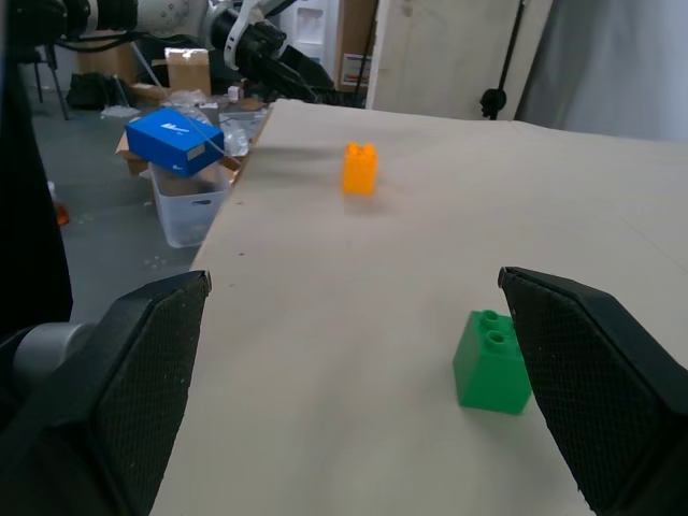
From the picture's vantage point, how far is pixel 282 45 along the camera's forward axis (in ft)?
1.49

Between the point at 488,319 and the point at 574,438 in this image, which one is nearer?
the point at 574,438

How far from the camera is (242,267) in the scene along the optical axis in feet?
0.99

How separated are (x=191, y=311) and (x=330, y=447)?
0.13 metres

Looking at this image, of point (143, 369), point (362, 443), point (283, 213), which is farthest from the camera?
point (283, 213)

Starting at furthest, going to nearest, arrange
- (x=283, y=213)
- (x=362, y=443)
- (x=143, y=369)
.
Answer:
(x=283, y=213), (x=362, y=443), (x=143, y=369)

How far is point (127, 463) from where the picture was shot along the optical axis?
61 millimetres

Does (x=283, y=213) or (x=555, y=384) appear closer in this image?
(x=555, y=384)

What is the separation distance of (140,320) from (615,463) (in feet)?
0.25

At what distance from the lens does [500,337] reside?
0.680ft

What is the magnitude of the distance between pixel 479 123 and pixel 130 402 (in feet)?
2.52

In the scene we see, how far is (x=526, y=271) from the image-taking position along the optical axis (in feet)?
0.32

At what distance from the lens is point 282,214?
374 mm

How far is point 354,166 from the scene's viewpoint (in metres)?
0.41

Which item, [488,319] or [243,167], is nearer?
[488,319]

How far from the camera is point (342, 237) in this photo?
0.35 meters

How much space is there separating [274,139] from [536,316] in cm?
46.5

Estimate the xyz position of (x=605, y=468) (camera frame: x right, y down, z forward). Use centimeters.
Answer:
(4.3, 3.4, 6.7)

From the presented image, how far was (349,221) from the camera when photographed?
37.5cm

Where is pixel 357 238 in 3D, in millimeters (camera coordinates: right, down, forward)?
(18, -13, 351)

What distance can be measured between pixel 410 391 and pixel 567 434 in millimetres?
149

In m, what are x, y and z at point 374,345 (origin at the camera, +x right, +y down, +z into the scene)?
(0.022, 0.052, 0.246)
